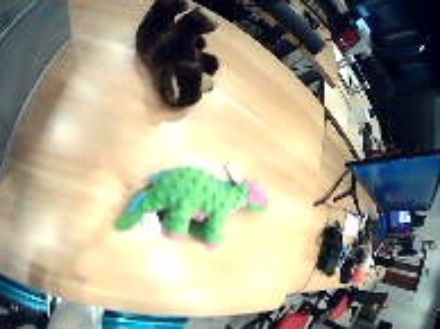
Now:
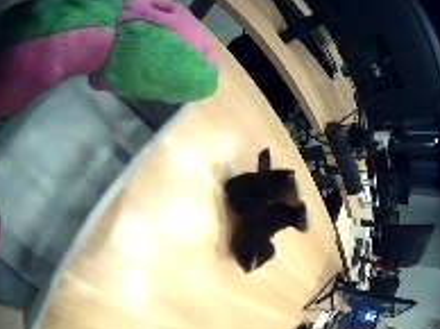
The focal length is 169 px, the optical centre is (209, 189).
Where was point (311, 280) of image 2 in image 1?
[312, 157]
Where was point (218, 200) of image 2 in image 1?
[133, 60]
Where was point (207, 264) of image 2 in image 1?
[138, 118]
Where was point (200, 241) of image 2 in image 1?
[123, 96]
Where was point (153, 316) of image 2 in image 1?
[91, 190]
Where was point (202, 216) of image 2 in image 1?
[120, 74]
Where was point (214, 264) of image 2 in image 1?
[147, 117]
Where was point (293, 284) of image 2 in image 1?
[284, 157]
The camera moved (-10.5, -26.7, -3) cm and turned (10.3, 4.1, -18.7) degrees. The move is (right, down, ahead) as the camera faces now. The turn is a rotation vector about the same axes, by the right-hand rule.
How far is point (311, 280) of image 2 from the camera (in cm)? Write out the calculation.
In image 1: (312, 157)
Lens distortion: too large to triangulate
Depth by eye: about 55.9 cm
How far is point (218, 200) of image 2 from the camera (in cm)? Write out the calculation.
In image 1: (133, 60)
Lens distortion: too large to triangulate
Depth by eye: about 33.3 cm
